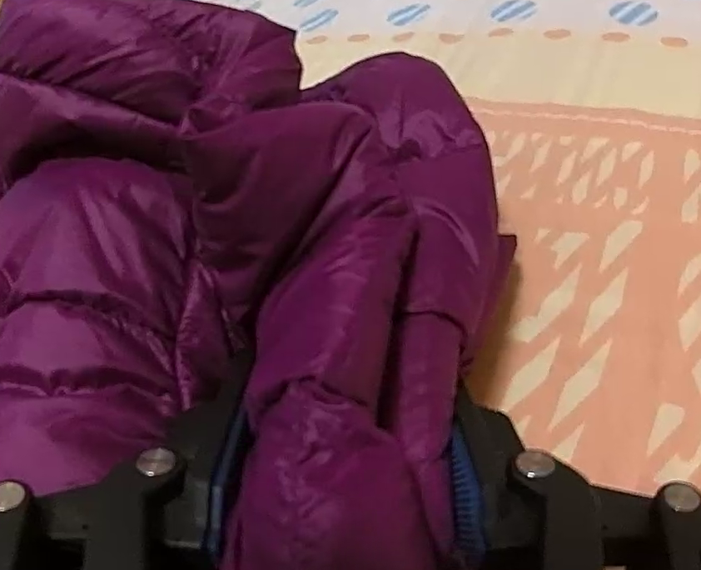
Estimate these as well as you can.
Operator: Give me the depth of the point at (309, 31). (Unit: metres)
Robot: Maybe 0.332 metres.
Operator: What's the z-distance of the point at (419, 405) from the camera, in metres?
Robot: Maybe 0.092 metres.
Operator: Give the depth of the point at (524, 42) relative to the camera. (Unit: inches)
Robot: 9.3 inches or so.
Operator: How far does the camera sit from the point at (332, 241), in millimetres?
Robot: Its depth is about 104 millimetres.
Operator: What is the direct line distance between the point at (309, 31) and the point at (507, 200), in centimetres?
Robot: 23.0 centimetres or so.
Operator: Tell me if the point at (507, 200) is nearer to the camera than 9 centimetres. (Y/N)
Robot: N
